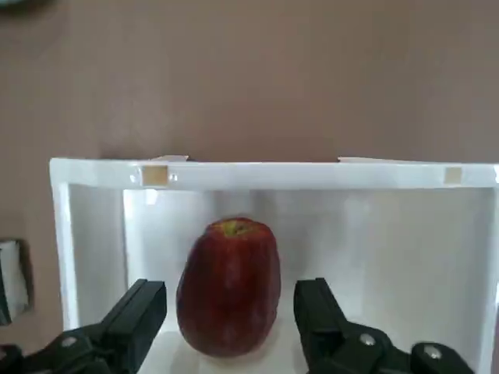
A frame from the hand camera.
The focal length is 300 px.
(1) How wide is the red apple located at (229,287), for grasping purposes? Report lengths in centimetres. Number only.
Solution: 6.6
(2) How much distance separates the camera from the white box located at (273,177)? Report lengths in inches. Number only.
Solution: 4.9
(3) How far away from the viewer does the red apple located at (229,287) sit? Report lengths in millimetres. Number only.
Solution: 174
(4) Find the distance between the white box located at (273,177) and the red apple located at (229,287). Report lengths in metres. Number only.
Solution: 0.081
